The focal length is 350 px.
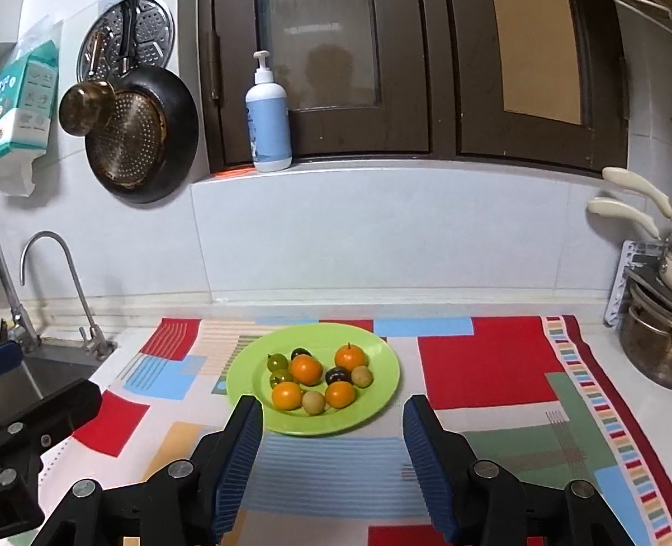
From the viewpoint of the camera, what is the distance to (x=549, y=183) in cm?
43.9

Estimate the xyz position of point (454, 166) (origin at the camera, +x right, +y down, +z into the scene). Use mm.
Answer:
(173, -160, 471)

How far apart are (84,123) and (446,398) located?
63.4 centimetres

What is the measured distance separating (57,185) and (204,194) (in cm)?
35.2

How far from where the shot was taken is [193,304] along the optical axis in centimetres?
56.5

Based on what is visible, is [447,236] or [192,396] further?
[447,236]

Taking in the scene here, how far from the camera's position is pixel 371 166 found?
1.572 ft

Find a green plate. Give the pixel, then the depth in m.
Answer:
[380,392], 0.380 m

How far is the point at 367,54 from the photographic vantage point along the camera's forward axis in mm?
474

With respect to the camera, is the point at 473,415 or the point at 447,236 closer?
the point at 473,415

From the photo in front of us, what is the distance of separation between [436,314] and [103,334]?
0.63 meters

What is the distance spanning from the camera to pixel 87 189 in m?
0.50

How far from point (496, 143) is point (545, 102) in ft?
0.43

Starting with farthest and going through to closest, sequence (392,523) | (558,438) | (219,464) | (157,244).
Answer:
(157,244), (558,438), (392,523), (219,464)

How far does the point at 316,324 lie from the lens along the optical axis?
0.52 metres

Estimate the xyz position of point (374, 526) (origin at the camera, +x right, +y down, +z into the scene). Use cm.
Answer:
(3.5, 21.6, 23.6)

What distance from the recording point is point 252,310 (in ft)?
1.81

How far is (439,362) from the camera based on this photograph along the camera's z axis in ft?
1.46
